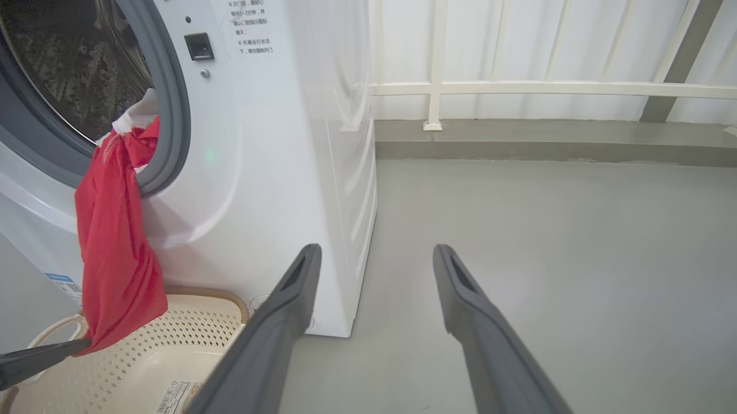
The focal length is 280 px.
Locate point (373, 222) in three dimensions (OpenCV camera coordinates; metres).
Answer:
(0.029, 0.047, 0.681)

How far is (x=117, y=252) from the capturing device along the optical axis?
0.30 m

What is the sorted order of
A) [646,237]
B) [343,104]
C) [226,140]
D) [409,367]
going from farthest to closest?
[646,237], [409,367], [343,104], [226,140]

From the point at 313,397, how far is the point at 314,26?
1.506ft

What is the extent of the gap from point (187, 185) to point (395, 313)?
0.38 m

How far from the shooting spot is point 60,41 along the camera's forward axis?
41.9 centimetres

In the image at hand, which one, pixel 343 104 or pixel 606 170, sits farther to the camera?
pixel 606 170

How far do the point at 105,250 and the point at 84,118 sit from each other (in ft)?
0.94

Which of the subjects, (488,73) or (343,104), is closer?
(343,104)

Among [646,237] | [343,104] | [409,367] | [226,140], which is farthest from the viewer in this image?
[646,237]

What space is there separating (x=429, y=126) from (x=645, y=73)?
0.67 meters

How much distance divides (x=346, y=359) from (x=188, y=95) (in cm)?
41.0

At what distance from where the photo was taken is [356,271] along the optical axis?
1.521 feet

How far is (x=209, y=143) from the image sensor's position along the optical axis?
0.959 feet

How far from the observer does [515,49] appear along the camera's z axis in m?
0.81

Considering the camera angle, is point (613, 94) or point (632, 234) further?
point (613, 94)

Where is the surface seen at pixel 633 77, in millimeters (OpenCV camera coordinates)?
(831, -382, 813)

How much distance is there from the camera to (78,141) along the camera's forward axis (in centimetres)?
38.6

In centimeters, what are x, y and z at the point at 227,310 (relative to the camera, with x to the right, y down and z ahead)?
(-19.6, 15.7, 41.2)

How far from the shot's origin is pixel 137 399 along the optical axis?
419mm

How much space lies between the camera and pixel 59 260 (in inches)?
17.50

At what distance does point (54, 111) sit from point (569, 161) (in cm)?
114.5

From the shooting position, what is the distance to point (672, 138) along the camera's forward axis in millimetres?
797
